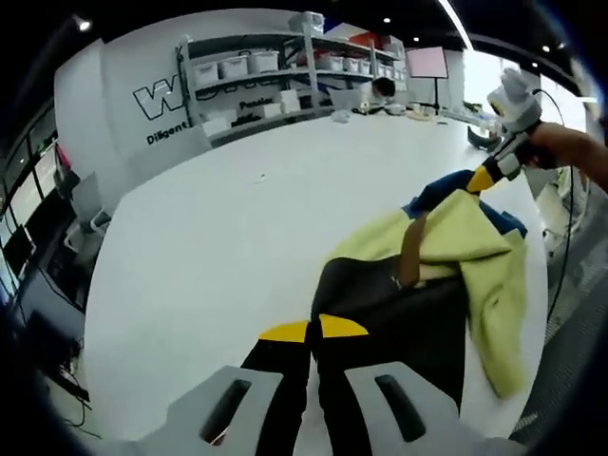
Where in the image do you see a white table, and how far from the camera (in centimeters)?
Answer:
(218,247), 27 cm
